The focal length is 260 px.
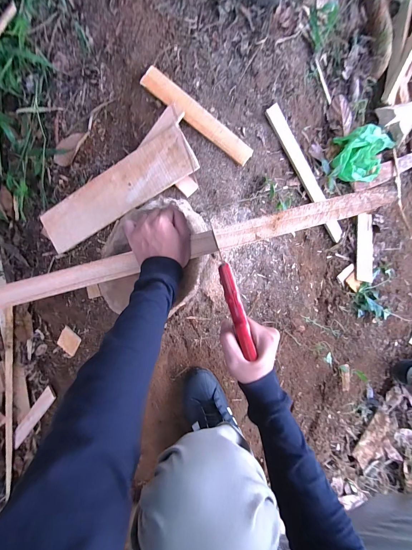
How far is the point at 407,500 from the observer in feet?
1.464

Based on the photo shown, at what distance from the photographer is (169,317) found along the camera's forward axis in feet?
1.924

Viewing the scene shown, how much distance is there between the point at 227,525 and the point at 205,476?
0.110 feet

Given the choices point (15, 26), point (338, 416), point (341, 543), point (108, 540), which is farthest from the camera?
point (338, 416)

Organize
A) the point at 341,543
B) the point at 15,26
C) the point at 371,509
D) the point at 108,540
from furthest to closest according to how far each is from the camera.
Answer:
the point at 15,26 → the point at 371,509 → the point at 341,543 → the point at 108,540

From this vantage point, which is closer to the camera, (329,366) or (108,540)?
(108,540)

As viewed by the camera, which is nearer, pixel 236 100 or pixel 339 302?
pixel 236 100

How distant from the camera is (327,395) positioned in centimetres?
72.0

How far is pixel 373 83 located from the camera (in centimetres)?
84.1

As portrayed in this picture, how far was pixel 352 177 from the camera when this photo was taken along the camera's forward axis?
2.623 ft

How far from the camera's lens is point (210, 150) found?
24.69 inches

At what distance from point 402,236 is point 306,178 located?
0.404 meters

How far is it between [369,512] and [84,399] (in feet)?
1.901

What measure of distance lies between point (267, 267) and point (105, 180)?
43.1cm

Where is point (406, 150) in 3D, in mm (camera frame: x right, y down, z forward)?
(644, -392, 908)

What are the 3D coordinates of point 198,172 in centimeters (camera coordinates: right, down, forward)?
(-1.9, -23.1, 61.8)

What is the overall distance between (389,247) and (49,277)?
930 mm

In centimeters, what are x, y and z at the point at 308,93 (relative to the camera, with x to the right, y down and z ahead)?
(27.0, -47.6, 75.2)

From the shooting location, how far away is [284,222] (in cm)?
44.6

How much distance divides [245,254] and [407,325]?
61.7 cm

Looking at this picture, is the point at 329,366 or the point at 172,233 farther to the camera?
the point at 329,366

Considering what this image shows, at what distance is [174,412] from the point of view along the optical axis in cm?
60.6

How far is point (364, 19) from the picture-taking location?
772 mm
